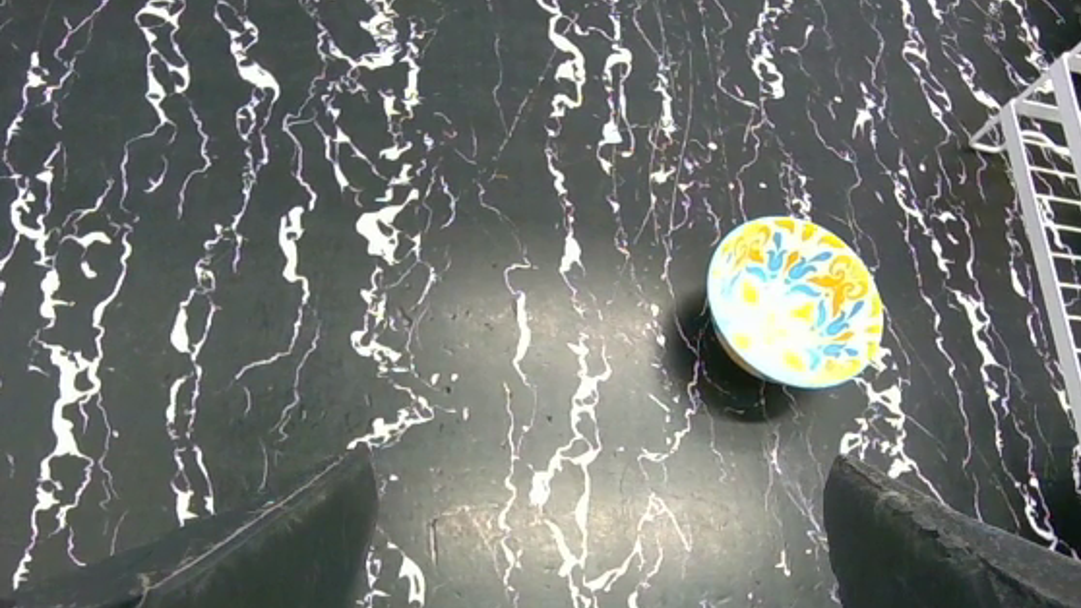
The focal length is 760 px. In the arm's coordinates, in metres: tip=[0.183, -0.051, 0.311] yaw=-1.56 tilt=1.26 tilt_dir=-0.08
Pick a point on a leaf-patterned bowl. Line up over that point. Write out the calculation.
Leaf-patterned bowl: pixel (795, 297)
Going straight down, the gripper lands at: (459, 594)
Error right in the picture: about 0.213 m
Error up in the picture: about 0.206 m
Picture right, in the arm's axes = (cos(yaw), sin(yaw)) = (cos(-1.56), sin(-1.56)) = (0.011, -1.000)
Picture up, in the arm's axes = (-sin(yaw), cos(yaw)) = (1.000, 0.011)
Move = error right * picture right + error up * picture up = 0.213 * (0.011, -1.000) + 0.206 * (1.000, 0.011) = (0.208, -0.211) m
Target = tip + move = (0.183, -0.051) + (0.208, -0.211) = (0.391, -0.262) m
Length of the move = sqrt(0.208^2 + (-0.211)^2) = 0.296 m
Lined up before moving (within 0.02 m)? 0.296 >= 0.02, so no
